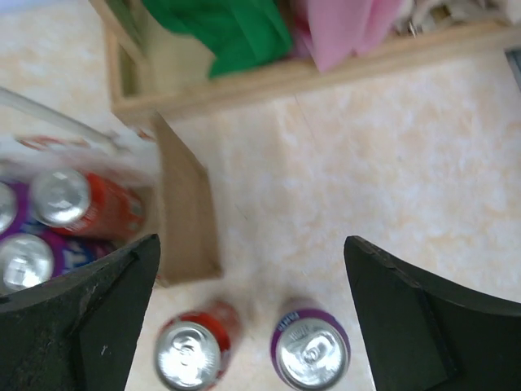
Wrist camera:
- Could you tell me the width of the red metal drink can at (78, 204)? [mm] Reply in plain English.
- About 61 millimeters.
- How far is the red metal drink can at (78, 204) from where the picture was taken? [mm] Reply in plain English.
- 283 millimeters or so.
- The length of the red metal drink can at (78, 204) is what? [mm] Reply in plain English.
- About 119 millimeters, I think.
